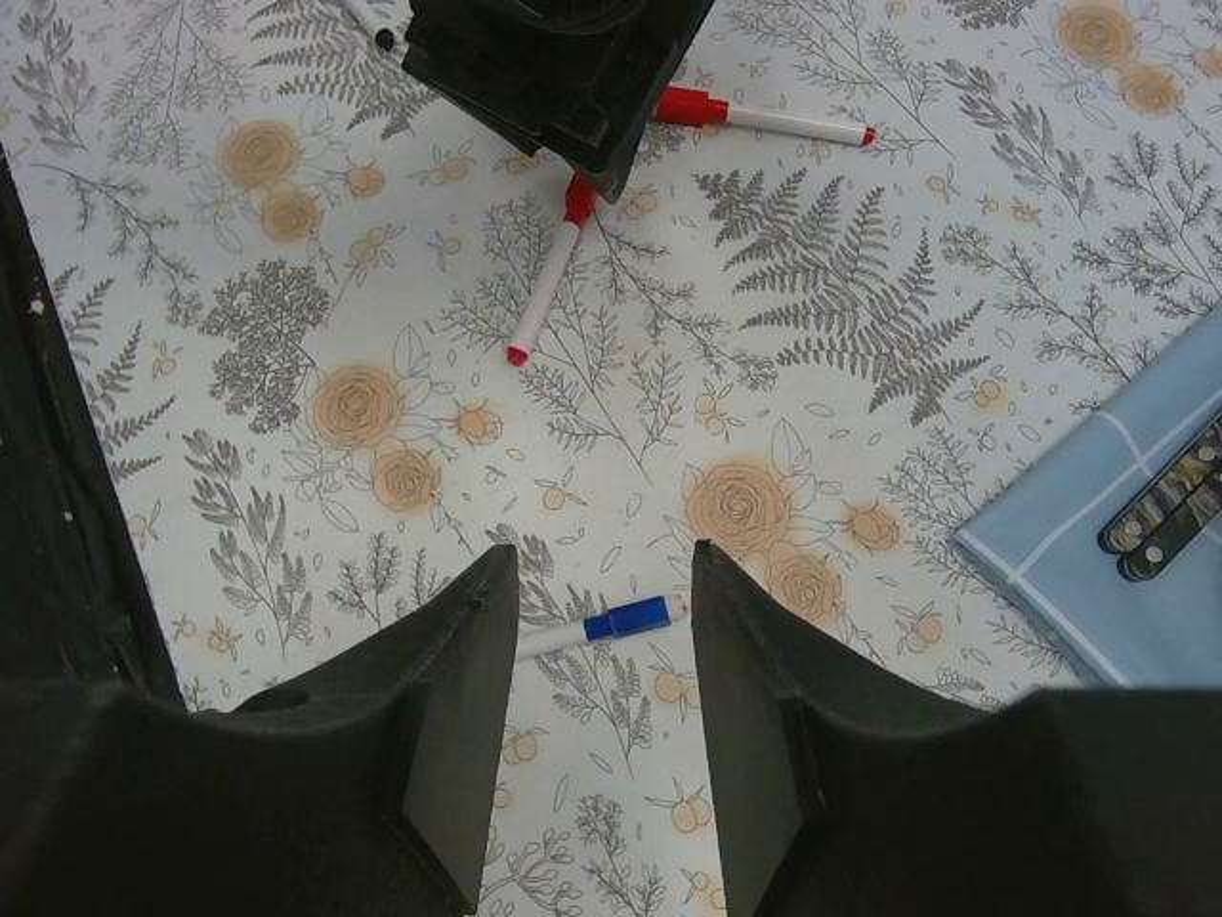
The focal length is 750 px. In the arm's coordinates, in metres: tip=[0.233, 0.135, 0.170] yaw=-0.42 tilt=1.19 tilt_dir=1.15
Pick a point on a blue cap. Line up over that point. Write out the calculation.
Blue cap: pixel (642, 616)
Spot straight below the gripper: (611, 635)
Gap right in the image ≈ 0.012 m
Gap up in the image ≈ 0.008 m
Image right, in the arm's axes = (cos(yaw), sin(yaw)) = (cos(-0.42), sin(-0.42)) = (0.913, -0.408)
Image up, in the arm's axes = (-sin(yaw), cos(yaw)) = (0.408, 0.913)
Move = gap right * image right + gap up * image up = 0.012 * (0.913, -0.408) + 0.008 * (0.408, 0.913) = (0.014, 0.002) m
Goal = tip + move = (0.233, 0.135) + (0.014, 0.002) = (0.247, 0.137) m
Distance to move = sqrt(0.014^2 + 0.002^2) = 0.014 m
Already lined up (within 0.02 m)? 0.014 < 0.02, so yes
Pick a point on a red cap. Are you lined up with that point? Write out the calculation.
Red cap: pixel (680, 106)
Spot straight below the gripper: (611, 635)
Gap right in the image ≈ 0.033 m
Gap up in the image ≈ 0.247 m
Image right, in the arm's axes = (cos(yaw), sin(yaw)) = (cos(-0.42), sin(-0.42)) = (0.913, -0.408)
Image up, in the arm's axes = (-sin(yaw), cos(yaw)) = (0.408, 0.913)
Move = gap right * image right + gap up * image up = 0.033 * (0.913, -0.408) + 0.247 * (0.408, 0.913) = (0.131, 0.212) m
Goal = tip + move = (0.233, 0.135) + (0.131, 0.212) = (0.364, 0.347) m
Distance to move = sqrt(0.131^2 + 0.212^2) = 0.249 m
Lined up (within 0.02 m)? 0.249 >= 0.02, so no
